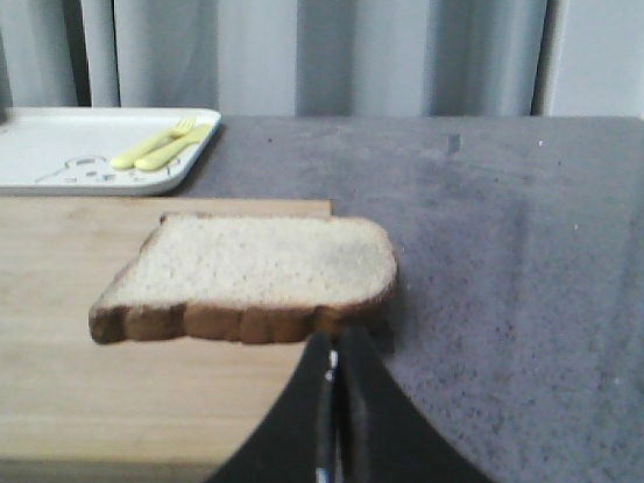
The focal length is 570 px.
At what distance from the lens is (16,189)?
0.462m

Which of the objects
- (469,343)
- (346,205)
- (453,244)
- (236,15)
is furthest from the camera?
(236,15)

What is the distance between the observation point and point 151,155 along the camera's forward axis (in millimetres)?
546

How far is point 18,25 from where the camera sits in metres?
0.707

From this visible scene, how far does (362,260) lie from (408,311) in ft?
0.142

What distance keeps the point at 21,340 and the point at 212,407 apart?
0.106 m

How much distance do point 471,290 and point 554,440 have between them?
11.5cm

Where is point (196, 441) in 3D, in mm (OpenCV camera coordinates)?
(-45, 72, 210)

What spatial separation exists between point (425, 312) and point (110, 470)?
172 millimetres

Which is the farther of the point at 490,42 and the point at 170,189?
the point at 490,42

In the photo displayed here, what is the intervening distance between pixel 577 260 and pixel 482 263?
61 mm

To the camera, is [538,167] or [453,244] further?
[538,167]

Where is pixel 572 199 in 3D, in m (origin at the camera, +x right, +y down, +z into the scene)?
(0.202, -0.034, 0.455)

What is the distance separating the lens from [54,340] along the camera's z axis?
0.879 feet

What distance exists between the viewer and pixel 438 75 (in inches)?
28.37

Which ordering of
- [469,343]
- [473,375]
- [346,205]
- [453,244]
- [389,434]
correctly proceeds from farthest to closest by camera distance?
[346,205]
[453,244]
[469,343]
[473,375]
[389,434]

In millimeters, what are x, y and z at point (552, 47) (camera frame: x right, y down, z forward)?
(276, -233, 670)

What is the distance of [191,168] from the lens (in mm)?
544

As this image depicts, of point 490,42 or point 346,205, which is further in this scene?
point 490,42

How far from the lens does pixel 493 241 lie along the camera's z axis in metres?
0.389

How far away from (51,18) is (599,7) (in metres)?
0.649

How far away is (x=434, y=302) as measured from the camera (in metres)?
0.321

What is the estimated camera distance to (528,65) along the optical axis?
687 millimetres
